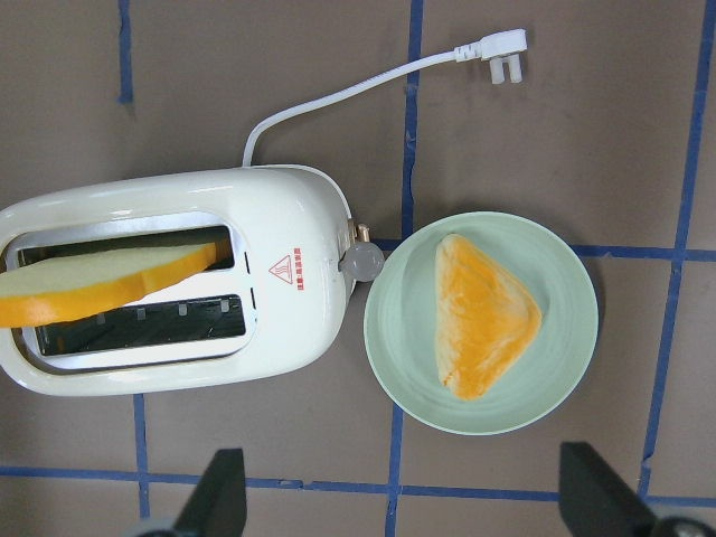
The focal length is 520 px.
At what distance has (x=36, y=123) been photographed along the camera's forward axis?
446mm

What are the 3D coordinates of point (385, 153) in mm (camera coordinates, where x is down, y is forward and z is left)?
(-97, 440, -21)

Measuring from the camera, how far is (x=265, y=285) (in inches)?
11.87

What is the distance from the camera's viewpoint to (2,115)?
446 mm

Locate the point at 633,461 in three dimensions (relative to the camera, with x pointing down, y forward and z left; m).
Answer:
(0.180, 0.483, -0.254)

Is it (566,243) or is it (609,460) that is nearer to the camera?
(566,243)

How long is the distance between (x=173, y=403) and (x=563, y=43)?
46.4cm

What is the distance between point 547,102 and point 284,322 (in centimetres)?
28.7

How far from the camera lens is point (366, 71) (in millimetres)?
428

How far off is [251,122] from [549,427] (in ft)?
1.253

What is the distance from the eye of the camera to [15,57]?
0.437m

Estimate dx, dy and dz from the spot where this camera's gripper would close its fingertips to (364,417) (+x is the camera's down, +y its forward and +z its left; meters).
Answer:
(0.081, 0.325, 0.008)

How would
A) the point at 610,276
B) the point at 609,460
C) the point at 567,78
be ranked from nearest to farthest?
1. the point at 567,78
2. the point at 610,276
3. the point at 609,460

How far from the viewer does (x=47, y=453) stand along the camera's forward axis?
0.505 m

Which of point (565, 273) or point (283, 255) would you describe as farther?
point (565, 273)

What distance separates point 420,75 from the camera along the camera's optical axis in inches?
16.81

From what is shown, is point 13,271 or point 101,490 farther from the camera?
point 101,490

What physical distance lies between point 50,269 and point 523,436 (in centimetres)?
40.7

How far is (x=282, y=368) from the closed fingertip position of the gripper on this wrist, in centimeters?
16.4

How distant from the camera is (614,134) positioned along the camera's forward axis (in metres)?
0.430

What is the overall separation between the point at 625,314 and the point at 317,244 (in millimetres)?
309

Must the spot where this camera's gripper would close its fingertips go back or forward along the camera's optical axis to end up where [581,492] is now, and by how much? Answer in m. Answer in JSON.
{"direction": "back", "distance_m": 0.029}

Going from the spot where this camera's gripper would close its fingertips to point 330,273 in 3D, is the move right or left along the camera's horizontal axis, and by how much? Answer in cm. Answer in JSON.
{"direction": "left", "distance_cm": 2.9}

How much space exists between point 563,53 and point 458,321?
0.764 ft

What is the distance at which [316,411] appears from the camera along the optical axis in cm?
48.5

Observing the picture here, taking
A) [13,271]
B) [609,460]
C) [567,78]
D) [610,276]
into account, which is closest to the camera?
[13,271]

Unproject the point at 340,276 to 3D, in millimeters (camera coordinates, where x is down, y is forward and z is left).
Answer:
(5, 312, 12)
